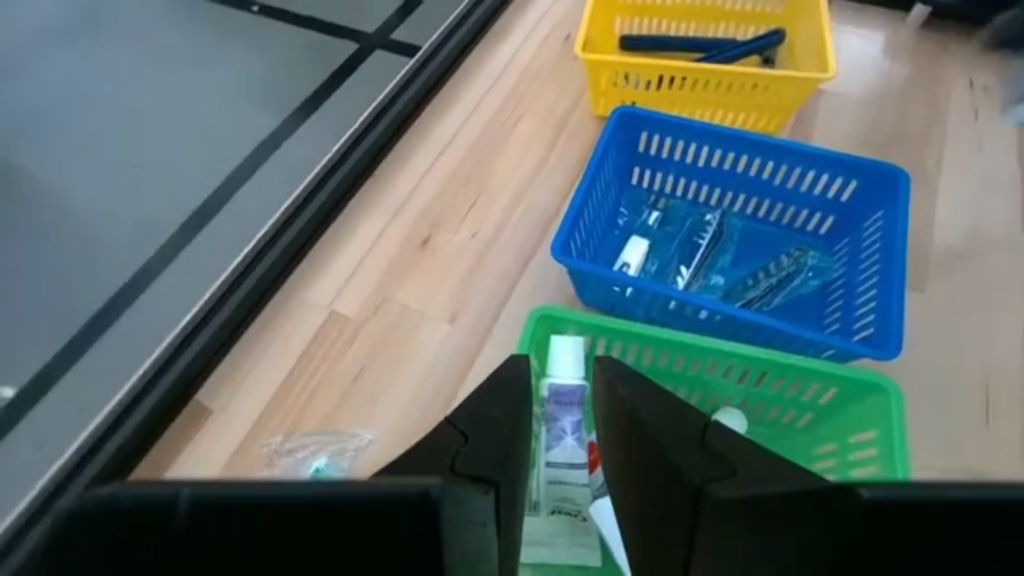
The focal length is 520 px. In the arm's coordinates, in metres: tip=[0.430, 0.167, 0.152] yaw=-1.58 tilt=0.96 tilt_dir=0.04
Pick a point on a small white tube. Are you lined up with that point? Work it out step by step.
Small white tube: pixel (564, 432)
Where the gripper would land, going straight down: (562, 519)
Error right in the picture ≈ 0.002 m
Error up in the picture ≈ 0.030 m
Picture right, in the arm's axes = (cos(yaw), sin(yaw)) = (cos(-1.58), sin(-1.58)) = (-0.009, -1.000)
Picture up, in the arm's axes = (-sin(yaw), cos(yaw)) = (1.000, -0.009)
Move = error right * picture right + error up * picture up = 0.002 * (-0.009, -1.000) + 0.030 * (1.000, -0.009) = (0.030, -0.002) m
Goal = tip + move = (0.430, 0.167) + (0.030, -0.002) = (0.460, 0.165) m
Length of the move = sqrt(0.030^2 + (-0.002)^2) = 0.030 m
Lined up (within 0.02 m)? 0.030 >= 0.02, so no
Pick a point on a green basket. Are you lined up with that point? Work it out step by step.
Green basket: pixel (866, 399)
Where the gripper would land, going straight down: (562, 519)
Error right in the picture ≈ 0.126 m
Error up in the picture ≈ 0.037 m
Picture right, in the arm's axes = (cos(yaw), sin(yaw)) = (cos(-1.58), sin(-1.58)) = (-0.009, -1.000)
Picture up, in the arm's axes = (-sin(yaw), cos(yaw)) = (1.000, -0.009)
Move = error right * picture right + error up * picture up = 0.126 * (-0.009, -1.000) + 0.037 * (1.000, -0.009) = (0.036, -0.126) m
Goal = tip + move = (0.430, 0.167) + (0.036, -0.126) = (0.466, 0.041) m
Length of the move = sqrt(0.036^2 + (-0.126)^2) = 0.131 m
Lined up (within 0.02 m)? 0.131 >= 0.02, so no
